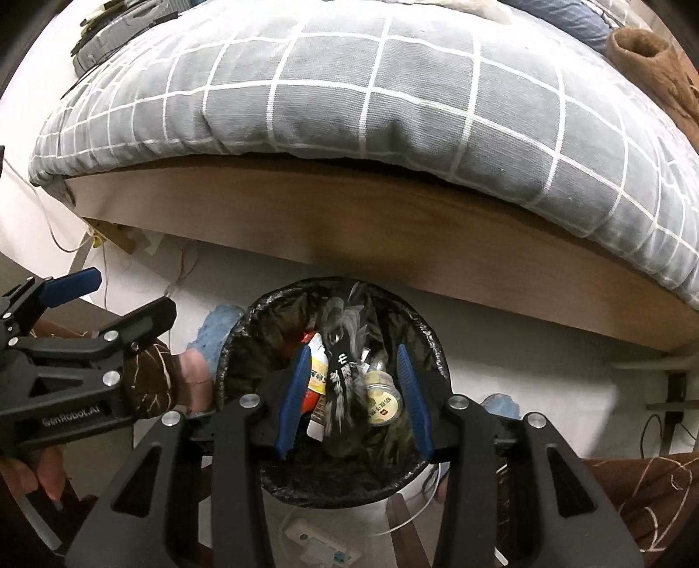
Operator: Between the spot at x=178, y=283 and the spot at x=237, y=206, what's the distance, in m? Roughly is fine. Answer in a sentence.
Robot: distance from the spot at x=178, y=283 to the spot at x=237, y=206 is roughly 0.52 m
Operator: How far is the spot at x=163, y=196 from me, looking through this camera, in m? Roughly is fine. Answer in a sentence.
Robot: Looking through the camera, the spot at x=163, y=196 is about 0.25 m away.
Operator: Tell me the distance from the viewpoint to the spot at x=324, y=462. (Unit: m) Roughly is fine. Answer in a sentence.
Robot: From where the picture was taken, the spot at x=324, y=462 is about 0.31 m away.
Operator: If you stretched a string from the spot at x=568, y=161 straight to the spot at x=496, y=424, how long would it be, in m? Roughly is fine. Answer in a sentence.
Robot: From the spot at x=568, y=161 to the spot at x=496, y=424 it is 0.13 m.
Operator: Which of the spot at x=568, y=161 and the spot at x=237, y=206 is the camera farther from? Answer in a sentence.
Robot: Of the spot at x=568, y=161 and the spot at x=237, y=206, the more distant from the viewpoint is the spot at x=237, y=206.
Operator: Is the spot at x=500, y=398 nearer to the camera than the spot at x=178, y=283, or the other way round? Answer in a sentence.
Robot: Of the spot at x=178, y=283 and the spot at x=500, y=398, the lower depth value goes to the spot at x=500, y=398.
